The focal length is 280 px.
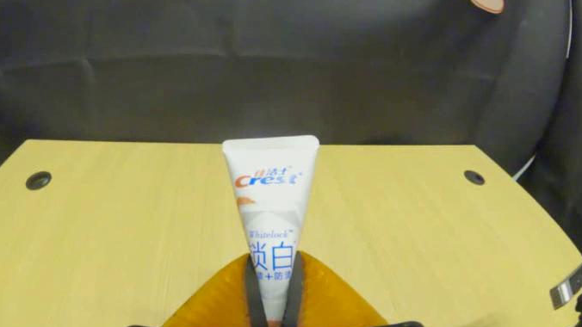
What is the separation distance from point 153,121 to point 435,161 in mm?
679

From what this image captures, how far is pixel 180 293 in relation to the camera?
0.863 feet

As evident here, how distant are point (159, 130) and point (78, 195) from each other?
0.847 ft

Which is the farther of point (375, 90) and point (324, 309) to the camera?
point (375, 90)

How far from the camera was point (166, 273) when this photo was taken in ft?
0.93

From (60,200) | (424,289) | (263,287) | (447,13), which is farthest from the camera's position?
(447,13)

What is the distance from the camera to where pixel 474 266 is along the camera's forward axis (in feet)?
1.09

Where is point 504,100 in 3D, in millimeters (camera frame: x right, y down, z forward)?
(701, -209, 662)

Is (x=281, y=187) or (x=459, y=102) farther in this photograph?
(x=459, y=102)

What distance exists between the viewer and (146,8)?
0.41 m

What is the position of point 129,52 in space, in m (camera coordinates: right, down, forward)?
(-0.336, -0.257, 0.453)

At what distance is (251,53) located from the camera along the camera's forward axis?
508 millimetres

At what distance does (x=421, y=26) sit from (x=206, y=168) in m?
0.60

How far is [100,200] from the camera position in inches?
14.87

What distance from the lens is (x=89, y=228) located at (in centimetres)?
32.0

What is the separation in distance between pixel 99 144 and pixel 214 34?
396mm

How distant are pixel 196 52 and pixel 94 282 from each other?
1.623 ft

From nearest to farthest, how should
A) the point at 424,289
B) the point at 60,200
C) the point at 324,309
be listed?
the point at 324,309, the point at 424,289, the point at 60,200

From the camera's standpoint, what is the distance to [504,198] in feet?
1.60

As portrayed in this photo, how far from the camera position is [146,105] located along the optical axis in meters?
0.53

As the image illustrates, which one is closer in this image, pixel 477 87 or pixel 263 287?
pixel 263 287

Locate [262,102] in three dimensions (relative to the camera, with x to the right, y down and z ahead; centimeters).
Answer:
(-6.2, -14.8, 57.3)

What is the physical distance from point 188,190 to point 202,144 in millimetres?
177
